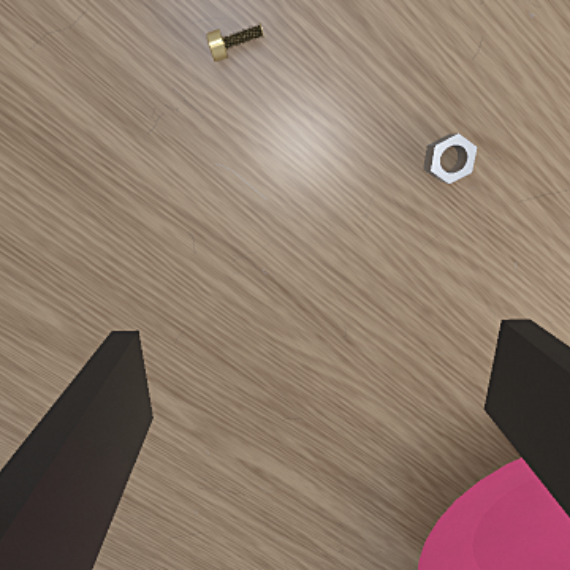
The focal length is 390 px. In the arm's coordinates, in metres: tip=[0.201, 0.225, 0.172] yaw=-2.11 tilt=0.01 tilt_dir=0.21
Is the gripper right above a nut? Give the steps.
Nut: at (461, 162)
Where the gripper would land: (290, 240)
Gap right in the image ≈ 0.082 m
Gap up in the image ≈ 0.037 m
Image right, in the arm's axes = (cos(yaw), sin(yaw)) = (cos(-2.11), sin(-2.11)) = (-0.513, -0.858)
Image up, in the arm's axes = (-sin(yaw), cos(yaw)) = (0.858, -0.513)
Move = gap right × image right + gap up × image up = 0.082 × (-0.513, -0.858) + 0.037 × (0.858, -0.513) = (-0.010, -0.089) m
Goal = tip + move = (0.201, 0.225) + (-0.010, -0.089) = (0.191, 0.136) m
Distance to move = √((-0.010)² + (-0.089)²) = 0.090 m
Lined up (within 0.02 m)? 0.090 ≥ 0.02, so no
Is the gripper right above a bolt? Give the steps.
Bolt: at (231, 40)
Where the gripper would land: (290, 240)
Gap right in the image ≈ -0.024 m
Gap up in the image ≈ 0.091 m
Image right, in the arm's axes = (cos(yaw), sin(yaw)) = (cos(-2.11), sin(-2.11)) = (-0.513, -0.858)
Image up, in the arm's axes = (-sin(yaw), cos(yaw)) = (0.858, -0.513)
Move = gap right × image right + gap up × image up = -0.024 × (-0.513, -0.858) + 0.091 × (0.858, -0.513) = (0.090, -0.026) m
Goal = tip + move = (0.201, 0.225) + (0.090, -0.026) = (0.291, 0.199) m
Distance to move = √(0.090² + (-0.026)²) = 0.094 m
Lined up (within 0.02 m)? 0.094 ≥ 0.02, so no
